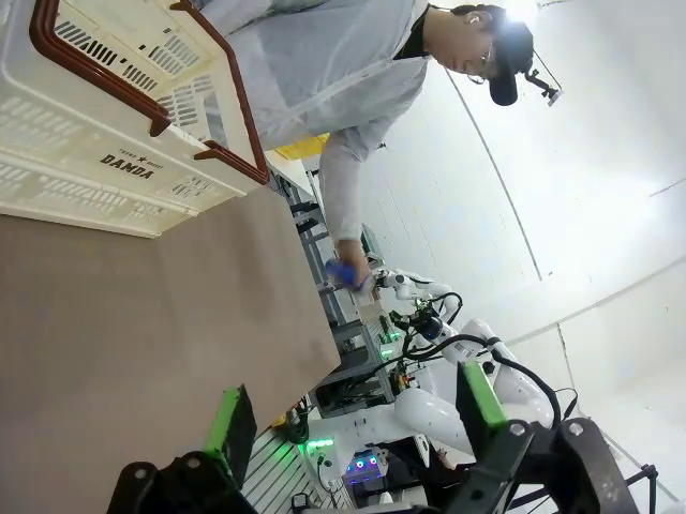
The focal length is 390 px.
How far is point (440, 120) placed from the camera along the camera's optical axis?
14.289 ft

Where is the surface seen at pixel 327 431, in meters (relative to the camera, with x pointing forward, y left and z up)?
(1.055, 0.048, -0.486)

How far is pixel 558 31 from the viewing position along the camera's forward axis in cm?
371.8

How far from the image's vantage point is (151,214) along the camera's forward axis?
45.6 cm

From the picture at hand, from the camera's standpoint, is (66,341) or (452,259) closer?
(66,341)

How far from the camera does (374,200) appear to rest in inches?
184.41

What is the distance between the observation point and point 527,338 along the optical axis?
13.555 feet

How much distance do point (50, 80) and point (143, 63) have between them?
366mm

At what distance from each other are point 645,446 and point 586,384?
1.465 meters

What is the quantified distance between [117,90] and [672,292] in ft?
17.233

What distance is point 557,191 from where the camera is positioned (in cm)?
395.3

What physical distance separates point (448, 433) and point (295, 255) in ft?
2.252

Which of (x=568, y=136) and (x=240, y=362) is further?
(x=568, y=136)

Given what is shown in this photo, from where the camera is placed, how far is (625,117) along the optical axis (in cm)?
356.6

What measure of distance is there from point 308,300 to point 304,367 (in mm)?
263

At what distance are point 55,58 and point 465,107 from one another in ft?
15.486

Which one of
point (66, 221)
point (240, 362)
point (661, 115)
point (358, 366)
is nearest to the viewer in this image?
point (66, 221)

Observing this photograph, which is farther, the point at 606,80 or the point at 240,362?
the point at 606,80

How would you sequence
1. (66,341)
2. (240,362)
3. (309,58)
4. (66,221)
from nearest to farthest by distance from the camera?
(66,341), (66,221), (240,362), (309,58)

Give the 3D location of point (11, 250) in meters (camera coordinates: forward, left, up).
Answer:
(0.286, 0.332, 0.013)

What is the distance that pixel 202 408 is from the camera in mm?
512

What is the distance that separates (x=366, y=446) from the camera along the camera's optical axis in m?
1.066

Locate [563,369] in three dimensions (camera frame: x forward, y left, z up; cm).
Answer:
(398.5, -259.5, -126.6)
